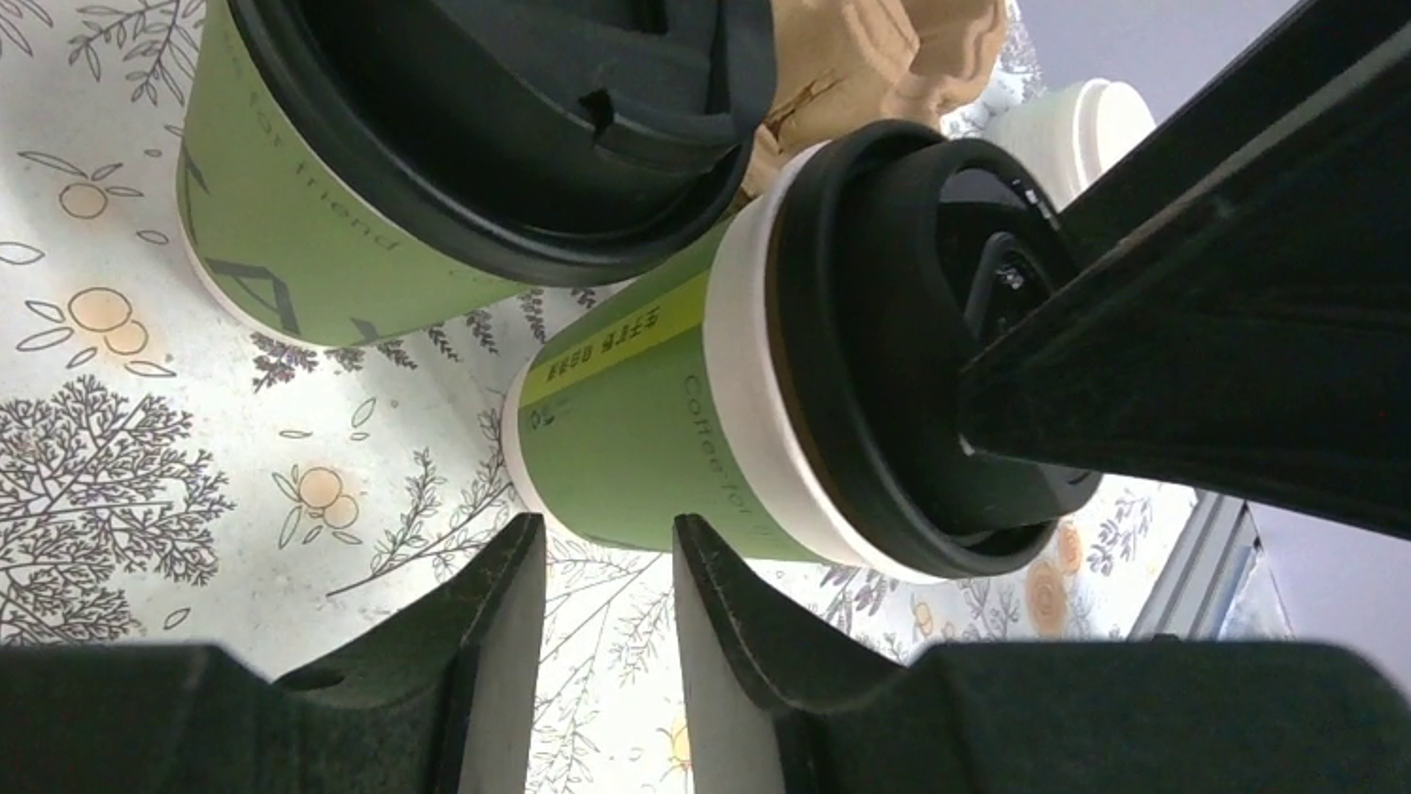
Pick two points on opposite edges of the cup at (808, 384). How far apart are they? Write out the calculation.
True size ≈ 7.7 cm
Edges: (788, 559), (837, 140)
Size in pixels = √((837 - 788)² + (559 - 140)²) = 422 px
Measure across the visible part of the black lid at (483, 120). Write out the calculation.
True size ≈ 6.2 cm
Edges: (291, 120), (760, 120)
Size in pixels = 760 - 291 = 469 px
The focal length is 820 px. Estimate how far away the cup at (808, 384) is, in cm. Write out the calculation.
Depth = focal length × true size / size in pixels = 820 × 7.7 / 422 = 15.0 cm
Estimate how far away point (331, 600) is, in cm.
19.1
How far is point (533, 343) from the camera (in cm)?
23.9
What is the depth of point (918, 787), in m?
0.039
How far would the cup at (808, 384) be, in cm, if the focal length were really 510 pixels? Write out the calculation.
Depth = focal length × true size / size in pixels = 510 × 7.7 / 422 = 9.3 cm
